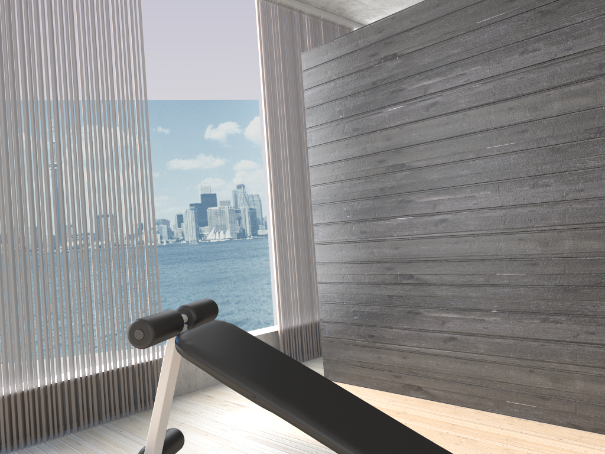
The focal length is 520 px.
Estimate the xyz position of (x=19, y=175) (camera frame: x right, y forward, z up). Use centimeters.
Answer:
(-143, 264, 26)

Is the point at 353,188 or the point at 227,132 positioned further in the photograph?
the point at 227,132

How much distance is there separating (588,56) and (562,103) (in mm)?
211

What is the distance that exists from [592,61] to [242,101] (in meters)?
31.9

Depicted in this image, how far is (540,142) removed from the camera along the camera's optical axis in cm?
239

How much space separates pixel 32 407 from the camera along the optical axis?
260 centimetres

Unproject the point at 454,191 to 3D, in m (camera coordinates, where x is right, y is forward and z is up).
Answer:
(0.78, 2.70, 0.18)

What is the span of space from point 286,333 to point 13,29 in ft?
8.28

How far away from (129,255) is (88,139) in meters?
30.3

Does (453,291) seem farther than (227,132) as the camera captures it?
No

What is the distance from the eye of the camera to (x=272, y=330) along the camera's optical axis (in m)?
3.90

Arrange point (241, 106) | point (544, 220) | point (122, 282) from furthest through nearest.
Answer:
point (241, 106), point (122, 282), point (544, 220)

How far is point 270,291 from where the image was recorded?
32912mm

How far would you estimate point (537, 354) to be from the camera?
243 cm

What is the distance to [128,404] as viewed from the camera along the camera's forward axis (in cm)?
297

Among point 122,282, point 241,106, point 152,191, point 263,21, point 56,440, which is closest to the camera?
point 56,440

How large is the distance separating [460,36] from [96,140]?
202cm

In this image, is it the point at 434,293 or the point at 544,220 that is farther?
the point at 434,293

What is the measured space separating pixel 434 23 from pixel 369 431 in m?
2.15

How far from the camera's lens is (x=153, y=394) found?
10.3 feet

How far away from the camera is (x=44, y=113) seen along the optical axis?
275 cm

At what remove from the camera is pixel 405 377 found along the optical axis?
2957 millimetres

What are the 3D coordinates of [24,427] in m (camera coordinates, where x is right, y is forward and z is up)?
(-1.38, 2.60, -0.99)
